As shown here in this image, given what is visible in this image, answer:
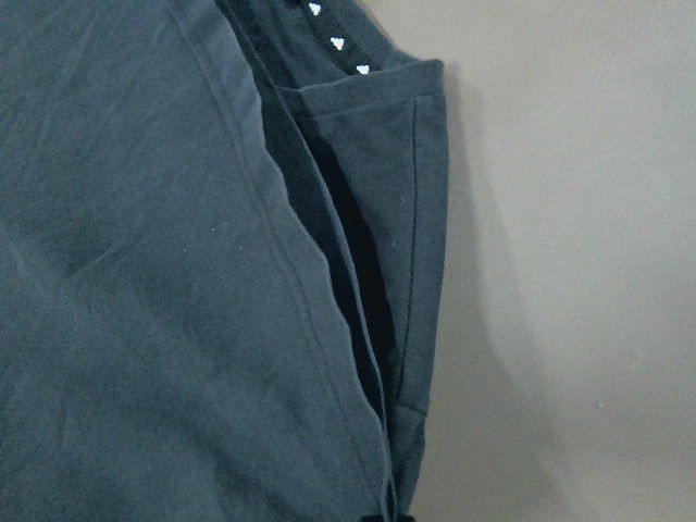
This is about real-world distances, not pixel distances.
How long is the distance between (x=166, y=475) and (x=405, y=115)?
18.0cm

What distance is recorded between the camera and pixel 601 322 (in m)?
0.193

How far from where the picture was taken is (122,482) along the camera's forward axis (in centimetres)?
21.4

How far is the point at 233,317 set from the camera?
213 mm

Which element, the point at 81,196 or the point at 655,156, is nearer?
the point at 655,156

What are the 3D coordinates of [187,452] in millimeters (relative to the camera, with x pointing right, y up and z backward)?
(-67, -80, -207)

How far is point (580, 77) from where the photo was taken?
0.678 ft

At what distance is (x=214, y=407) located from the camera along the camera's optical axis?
0.205 metres

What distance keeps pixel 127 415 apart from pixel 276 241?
10.1 cm

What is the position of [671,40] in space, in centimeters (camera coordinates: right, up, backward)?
(12.9, 8.8, -20.0)

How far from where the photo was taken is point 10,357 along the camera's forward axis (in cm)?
24.1

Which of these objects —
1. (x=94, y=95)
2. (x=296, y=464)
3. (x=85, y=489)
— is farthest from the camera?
(x=94, y=95)

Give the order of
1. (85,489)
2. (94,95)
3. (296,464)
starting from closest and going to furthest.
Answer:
(296,464)
(85,489)
(94,95)

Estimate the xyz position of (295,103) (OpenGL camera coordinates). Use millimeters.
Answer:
(-24, 68, -220)

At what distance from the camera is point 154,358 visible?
0.219 metres

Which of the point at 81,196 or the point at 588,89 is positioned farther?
the point at 81,196

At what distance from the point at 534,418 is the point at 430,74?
145 mm

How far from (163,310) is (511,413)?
0.152 metres

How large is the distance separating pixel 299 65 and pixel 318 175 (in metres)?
0.054

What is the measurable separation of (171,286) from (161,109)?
0.085m

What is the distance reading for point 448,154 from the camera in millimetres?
212

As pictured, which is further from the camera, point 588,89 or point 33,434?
point 33,434

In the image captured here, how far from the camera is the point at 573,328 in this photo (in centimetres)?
19.6
